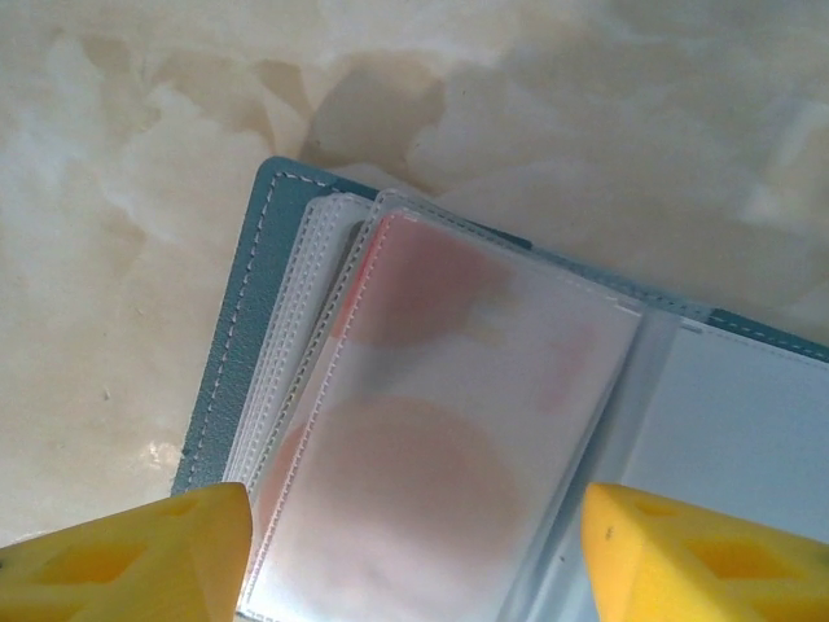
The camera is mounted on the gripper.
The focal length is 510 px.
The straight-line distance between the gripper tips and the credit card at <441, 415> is 20 millimetres.
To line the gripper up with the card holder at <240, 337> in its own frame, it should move 38 millimetres to the left and 21 millimetres up.
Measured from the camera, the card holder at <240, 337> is 110 millimetres away.
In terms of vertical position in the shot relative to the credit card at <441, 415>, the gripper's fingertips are further down.
